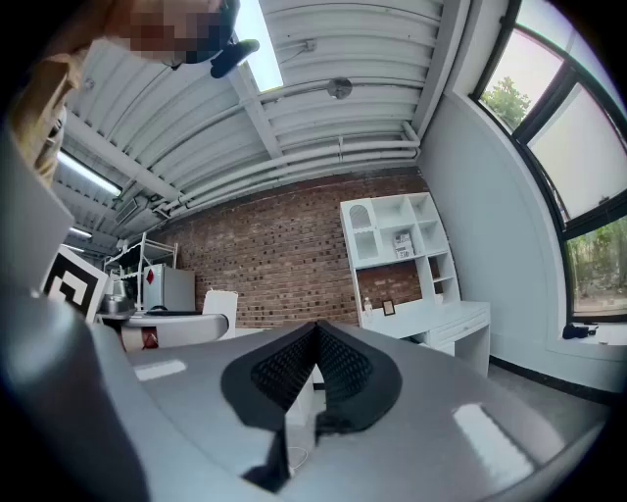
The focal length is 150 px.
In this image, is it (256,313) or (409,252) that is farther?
(256,313)

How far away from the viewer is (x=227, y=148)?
1.507 meters

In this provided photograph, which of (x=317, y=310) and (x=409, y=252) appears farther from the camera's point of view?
(x=317, y=310)

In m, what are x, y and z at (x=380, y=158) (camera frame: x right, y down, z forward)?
(0.807, -1.135, 1.616)

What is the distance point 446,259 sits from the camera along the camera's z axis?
117.5 centimetres

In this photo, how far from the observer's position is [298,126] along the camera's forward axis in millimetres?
1432

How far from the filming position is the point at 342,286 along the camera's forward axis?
149.9 centimetres

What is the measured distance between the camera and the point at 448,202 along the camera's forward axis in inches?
51.37

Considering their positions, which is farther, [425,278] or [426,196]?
[426,196]

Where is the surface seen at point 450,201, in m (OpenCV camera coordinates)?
(1.481, -0.518, 1.269)

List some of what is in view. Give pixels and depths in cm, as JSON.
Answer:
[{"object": "white shelf", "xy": [398, 239], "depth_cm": 140.3}]

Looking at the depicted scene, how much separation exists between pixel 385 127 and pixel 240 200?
221.8cm

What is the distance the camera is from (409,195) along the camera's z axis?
51.78 inches

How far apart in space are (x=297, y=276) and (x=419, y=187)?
191.1cm

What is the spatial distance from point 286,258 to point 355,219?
859 millimetres

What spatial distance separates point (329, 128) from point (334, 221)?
1.181 meters

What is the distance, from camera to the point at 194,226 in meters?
1.988

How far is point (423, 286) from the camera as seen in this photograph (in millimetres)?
1243
